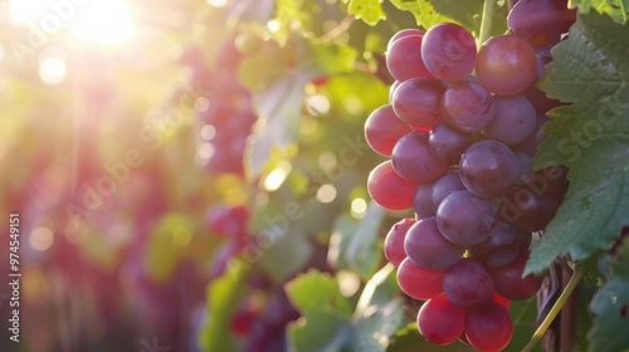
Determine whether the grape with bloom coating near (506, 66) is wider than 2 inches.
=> Nope
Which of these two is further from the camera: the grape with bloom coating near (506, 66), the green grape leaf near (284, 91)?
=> I think the green grape leaf.
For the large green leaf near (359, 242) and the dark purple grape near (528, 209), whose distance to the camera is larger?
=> Probably the large green leaf.
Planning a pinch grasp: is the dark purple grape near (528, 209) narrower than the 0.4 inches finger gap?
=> Nope
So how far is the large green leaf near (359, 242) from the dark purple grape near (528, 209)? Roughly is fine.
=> The distance is about 10 inches.
